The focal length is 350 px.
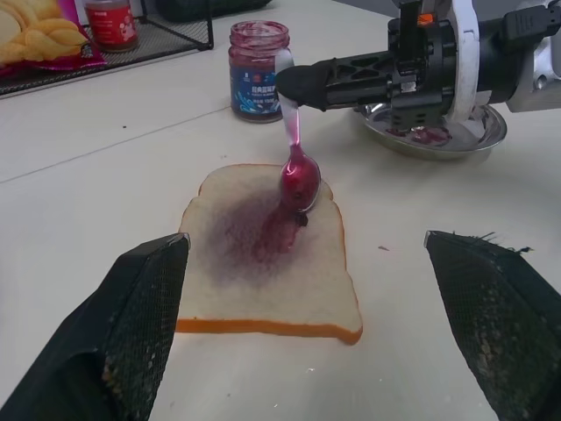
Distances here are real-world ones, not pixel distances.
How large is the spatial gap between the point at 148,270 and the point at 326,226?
158mm

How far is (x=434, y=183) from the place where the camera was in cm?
27.8

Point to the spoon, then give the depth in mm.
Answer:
[296, 167], 209 mm

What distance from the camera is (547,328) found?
58 millimetres

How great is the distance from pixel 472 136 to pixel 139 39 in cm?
47.2

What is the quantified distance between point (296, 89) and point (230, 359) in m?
0.168

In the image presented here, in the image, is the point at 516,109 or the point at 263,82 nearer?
the point at 516,109

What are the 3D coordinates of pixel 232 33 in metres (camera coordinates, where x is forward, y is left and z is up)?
(0.299, 0.040, 0.157)

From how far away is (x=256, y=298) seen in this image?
0.179 m

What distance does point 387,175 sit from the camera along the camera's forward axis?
284 millimetres

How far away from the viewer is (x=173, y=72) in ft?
1.393

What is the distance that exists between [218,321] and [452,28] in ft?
0.661

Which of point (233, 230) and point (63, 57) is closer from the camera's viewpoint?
point (233, 230)

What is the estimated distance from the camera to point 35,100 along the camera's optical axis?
358 millimetres

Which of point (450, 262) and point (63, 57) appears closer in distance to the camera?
point (450, 262)

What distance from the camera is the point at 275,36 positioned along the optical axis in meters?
0.298

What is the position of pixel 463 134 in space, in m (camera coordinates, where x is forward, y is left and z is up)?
(0.326, -0.175, 0.076)

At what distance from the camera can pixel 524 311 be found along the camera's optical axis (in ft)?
0.206
